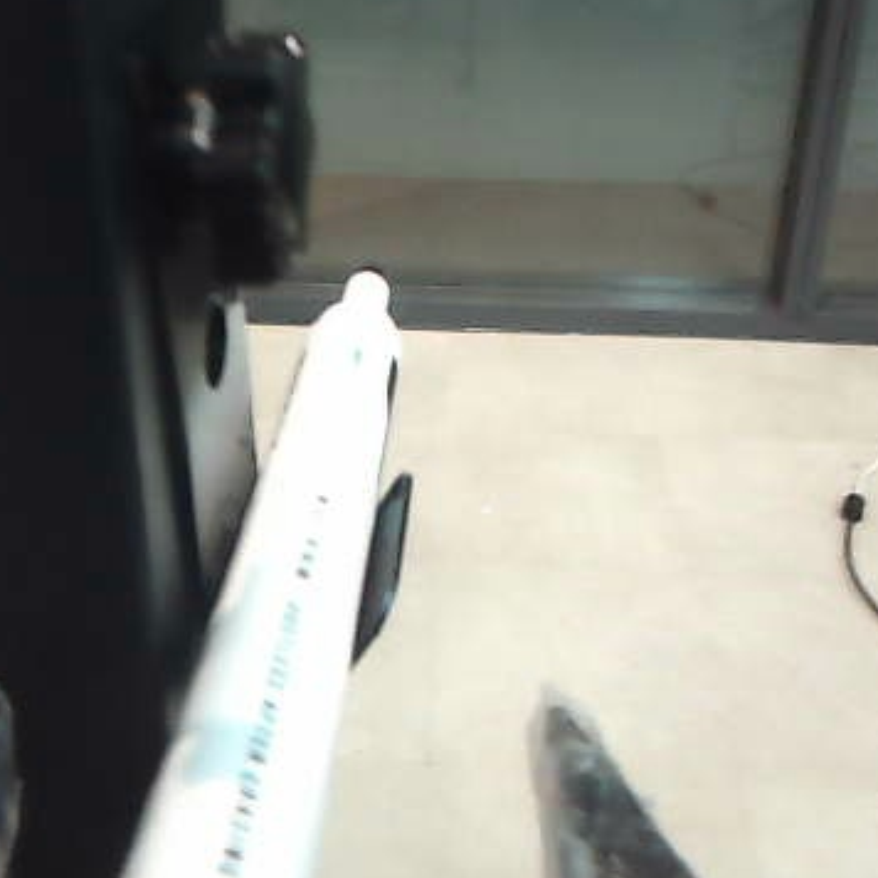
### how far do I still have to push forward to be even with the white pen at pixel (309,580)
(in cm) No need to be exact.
2 centimetres

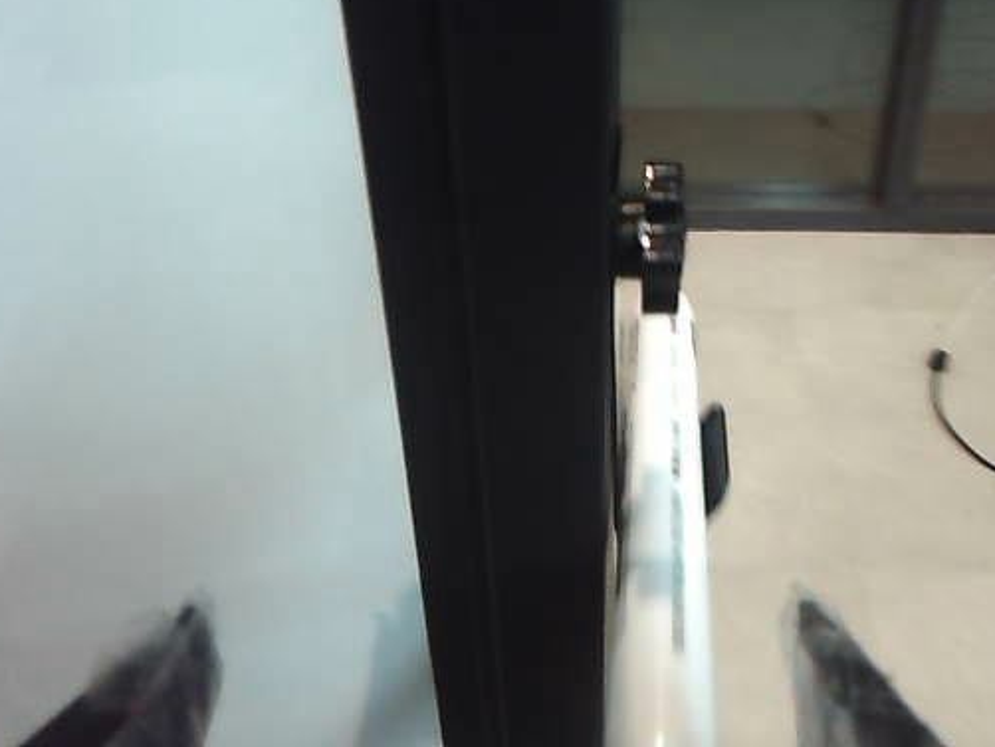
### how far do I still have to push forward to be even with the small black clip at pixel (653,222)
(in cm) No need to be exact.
6 centimetres

